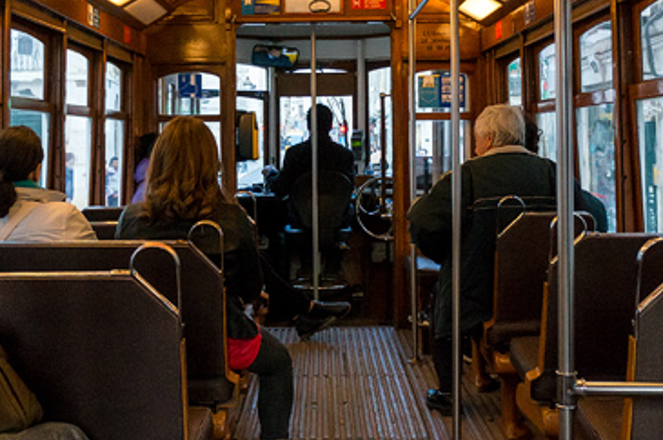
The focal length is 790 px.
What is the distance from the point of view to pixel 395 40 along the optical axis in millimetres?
5837

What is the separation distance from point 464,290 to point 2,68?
2.42 m

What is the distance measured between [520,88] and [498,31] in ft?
1.51

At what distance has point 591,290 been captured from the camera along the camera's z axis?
108 inches

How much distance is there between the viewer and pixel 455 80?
3.08 meters

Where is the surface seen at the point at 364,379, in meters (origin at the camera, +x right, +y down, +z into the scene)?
(0.18, 0.88, 4.40)

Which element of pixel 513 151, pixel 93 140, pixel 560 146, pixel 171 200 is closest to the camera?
pixel 560 146

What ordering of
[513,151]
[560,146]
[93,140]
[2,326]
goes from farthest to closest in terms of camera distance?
[93,140], [513,151], [2,326], [560,146]

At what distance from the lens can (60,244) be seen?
235 centimetres

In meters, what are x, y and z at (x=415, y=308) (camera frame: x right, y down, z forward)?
(0.48, 0.50, 4.55)

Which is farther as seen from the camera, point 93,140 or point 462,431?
point 93,140

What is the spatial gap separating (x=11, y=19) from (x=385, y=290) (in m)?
3.35

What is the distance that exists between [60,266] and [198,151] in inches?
25.5

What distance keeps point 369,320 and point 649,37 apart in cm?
308

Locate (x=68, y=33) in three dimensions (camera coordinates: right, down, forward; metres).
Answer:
(-1.56, -1.10, 4.59)

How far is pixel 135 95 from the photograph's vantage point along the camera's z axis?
5.84 m

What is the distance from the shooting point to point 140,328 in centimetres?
196

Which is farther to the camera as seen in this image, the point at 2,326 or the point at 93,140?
the point at 93,140

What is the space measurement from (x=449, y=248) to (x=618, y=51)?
50.7 inches

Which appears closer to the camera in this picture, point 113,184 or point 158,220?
point 158,220

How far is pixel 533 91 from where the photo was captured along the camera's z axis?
17.6 feet

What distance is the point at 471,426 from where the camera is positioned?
3641mm

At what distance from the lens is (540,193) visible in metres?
3.47
